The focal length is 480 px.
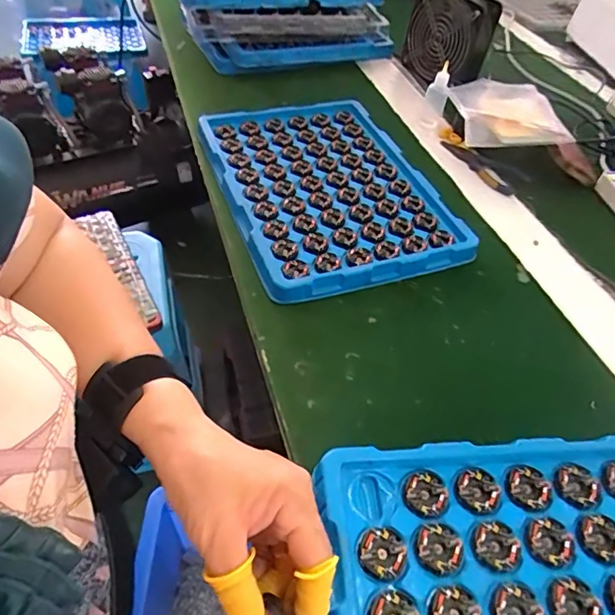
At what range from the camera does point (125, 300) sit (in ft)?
1.111

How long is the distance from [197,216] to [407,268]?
44.76 inches

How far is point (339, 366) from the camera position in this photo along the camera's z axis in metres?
0.492

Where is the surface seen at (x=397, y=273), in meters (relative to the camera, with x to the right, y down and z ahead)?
(0.107, -0.040, 0.574)

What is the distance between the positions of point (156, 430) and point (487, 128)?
2.131 feet

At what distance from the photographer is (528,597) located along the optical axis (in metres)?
0.313

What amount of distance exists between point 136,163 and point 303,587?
4.314 ft

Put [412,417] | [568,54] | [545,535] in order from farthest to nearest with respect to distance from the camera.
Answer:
[568,54], [412,417], [545,535]

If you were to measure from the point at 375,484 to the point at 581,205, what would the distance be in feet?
1.940

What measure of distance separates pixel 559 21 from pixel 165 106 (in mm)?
1057

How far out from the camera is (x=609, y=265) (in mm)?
694

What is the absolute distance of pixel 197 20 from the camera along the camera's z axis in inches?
33.69

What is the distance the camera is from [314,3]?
2.829 feet

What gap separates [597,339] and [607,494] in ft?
0.883

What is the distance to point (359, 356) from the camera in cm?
50.1

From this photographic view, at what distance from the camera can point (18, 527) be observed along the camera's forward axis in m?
0.188

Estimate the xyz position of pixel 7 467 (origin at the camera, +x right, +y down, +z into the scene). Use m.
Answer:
(-0.119, 0.064, 0.189)

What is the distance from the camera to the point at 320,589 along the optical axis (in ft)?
0.792

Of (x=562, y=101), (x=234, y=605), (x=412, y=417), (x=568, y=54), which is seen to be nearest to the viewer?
(x=234, y=605)

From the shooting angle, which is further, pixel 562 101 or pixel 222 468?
pixel 562 101

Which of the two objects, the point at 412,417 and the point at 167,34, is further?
the point at 167,34

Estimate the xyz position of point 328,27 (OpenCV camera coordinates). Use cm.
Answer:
(3.7, -49.5, 85.5)

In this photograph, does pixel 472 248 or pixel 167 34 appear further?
pixel 167 34
